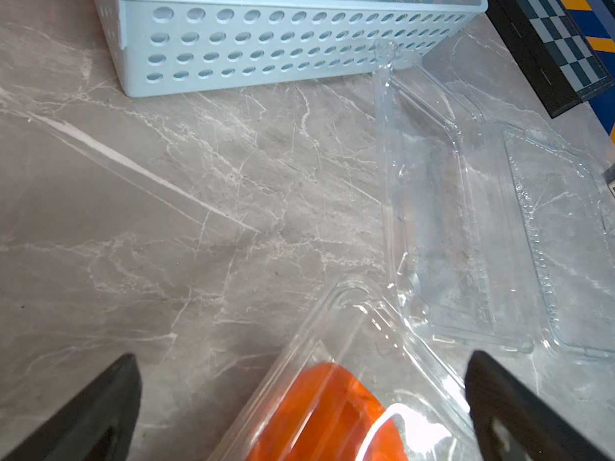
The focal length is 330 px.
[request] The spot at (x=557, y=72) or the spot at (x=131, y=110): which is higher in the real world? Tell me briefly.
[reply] The spot at (x=557, y=72) is higher.
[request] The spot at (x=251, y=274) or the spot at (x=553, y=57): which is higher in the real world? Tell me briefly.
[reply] The spot at (x=553, y=57) is higher.
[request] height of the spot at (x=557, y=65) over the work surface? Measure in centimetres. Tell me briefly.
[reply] It's 3.4 cm up.
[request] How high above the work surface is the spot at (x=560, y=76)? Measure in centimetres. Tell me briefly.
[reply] Its height is 3.1 cm.
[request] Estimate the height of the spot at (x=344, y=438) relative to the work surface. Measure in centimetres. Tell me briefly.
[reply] It's 5.0 cm up.
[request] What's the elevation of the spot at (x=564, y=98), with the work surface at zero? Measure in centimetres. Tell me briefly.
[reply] Its height is 2.3 cm.
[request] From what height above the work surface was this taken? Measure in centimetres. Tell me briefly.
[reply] It's 19.3 cm up.
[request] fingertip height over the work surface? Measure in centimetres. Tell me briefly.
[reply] I'd estimate 9.7 cm.
